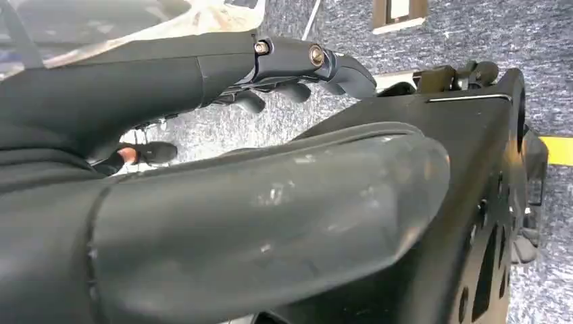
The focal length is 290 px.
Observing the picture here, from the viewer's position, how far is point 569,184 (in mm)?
295

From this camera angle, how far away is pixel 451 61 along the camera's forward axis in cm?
37.8

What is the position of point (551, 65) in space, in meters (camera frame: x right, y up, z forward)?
(0.281, 0.105, 0.307)

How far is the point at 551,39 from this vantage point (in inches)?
12.11

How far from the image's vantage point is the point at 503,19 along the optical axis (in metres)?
0.339

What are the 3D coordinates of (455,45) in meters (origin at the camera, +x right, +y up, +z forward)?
(0.219, 0.154, 0.376)

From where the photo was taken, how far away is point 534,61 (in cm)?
31.7

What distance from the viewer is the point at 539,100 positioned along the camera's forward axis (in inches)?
12.32

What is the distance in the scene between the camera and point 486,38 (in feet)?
1.149

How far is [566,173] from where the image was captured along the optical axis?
296mm

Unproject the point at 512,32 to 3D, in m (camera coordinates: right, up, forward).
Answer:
(0.259, 0.151, 0.332)

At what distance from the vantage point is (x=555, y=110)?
30.3 centimetres
